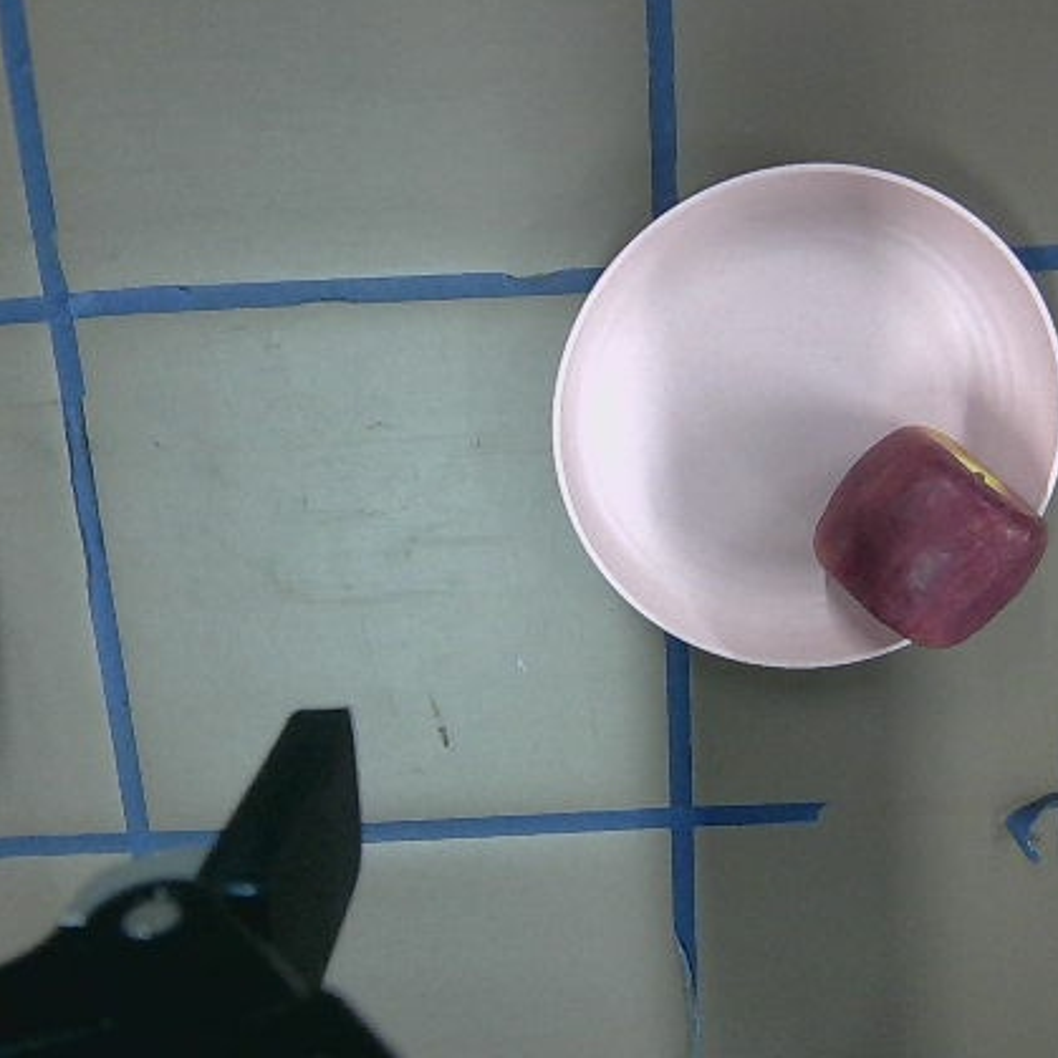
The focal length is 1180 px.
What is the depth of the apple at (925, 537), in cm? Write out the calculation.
Actual span ≈ 7.2 cm
Edge pixels: (849, 470), (1003, 605)
Span in the image = √((1003 − 849)² + (605 − 470)²) = 205 px
Depth = focal length × actual span / span in the image = 1180 × 7.2 / 205 = 41.4 cm
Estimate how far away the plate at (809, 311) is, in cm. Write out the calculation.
Actual span ≈ 19.4 cm
Edge pixels: (616, 589), (989, 230)
Span in the image = √((989 − 616)² + (589 − 230)²) = 518 px
Depth = focal length × actual span / span in the image = 1180 × 19.4 / 518 = 44.2 cm
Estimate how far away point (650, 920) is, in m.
0.533
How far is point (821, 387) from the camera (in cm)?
47.1
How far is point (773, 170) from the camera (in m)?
0.430
